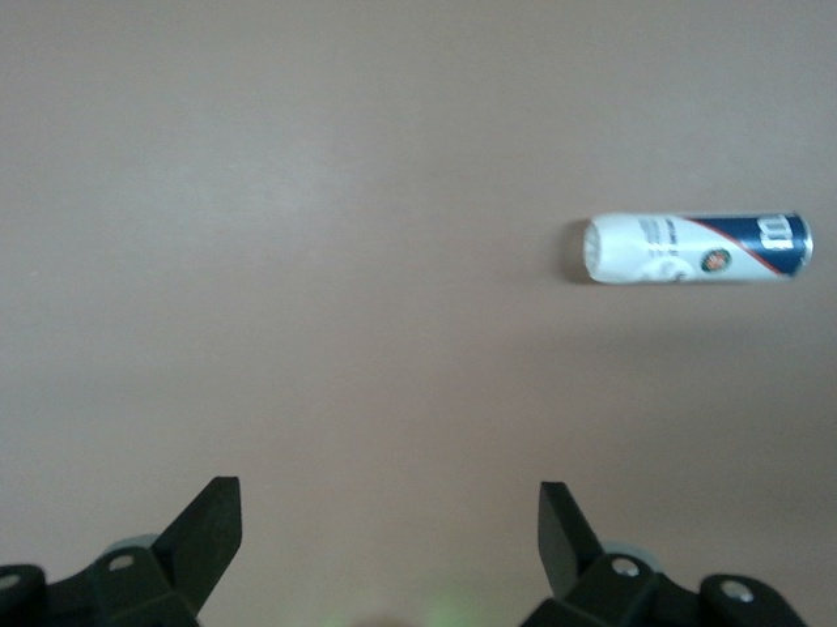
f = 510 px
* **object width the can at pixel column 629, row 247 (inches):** 2.7
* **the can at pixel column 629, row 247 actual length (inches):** 8.8
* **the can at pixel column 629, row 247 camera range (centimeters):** 51.9
